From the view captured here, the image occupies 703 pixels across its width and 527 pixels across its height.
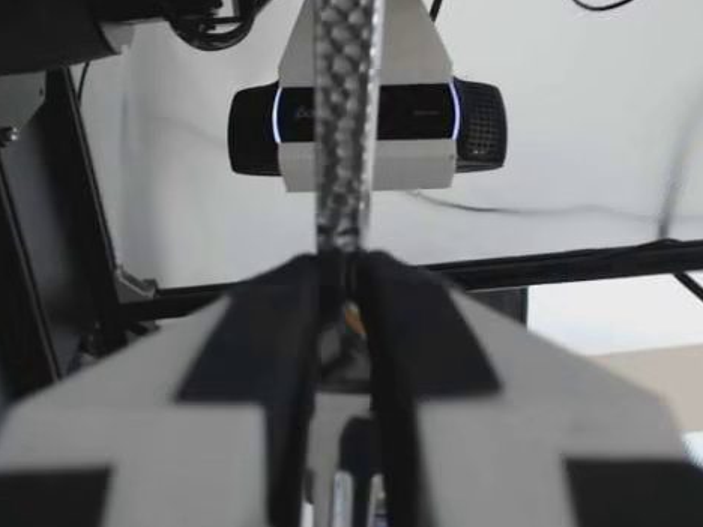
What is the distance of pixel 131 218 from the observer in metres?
0.882

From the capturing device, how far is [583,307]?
1878mm

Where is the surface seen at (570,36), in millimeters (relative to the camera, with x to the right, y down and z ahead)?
(193, -200, 839)

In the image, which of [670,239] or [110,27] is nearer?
[110,27]

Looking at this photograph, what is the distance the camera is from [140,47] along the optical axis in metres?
0.880

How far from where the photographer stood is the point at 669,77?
83.6 cm

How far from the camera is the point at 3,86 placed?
544 millimetres

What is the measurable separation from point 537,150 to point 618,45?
116 mm

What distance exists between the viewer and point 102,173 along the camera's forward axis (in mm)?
800

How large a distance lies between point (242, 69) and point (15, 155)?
29.9cm

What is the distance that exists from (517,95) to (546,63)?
3.7 cm

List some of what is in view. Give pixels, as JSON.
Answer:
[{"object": "handle", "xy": [337, 87]}]

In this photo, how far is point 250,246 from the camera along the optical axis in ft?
2.875

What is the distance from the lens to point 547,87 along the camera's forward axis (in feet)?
2.769

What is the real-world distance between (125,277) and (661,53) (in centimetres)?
50.0

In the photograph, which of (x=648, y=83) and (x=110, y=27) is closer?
(x=110, y=27)

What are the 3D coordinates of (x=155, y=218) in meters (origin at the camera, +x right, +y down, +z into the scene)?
(-0.180, -0.042, 0.882)

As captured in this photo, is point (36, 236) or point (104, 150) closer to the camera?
point (36, 236)
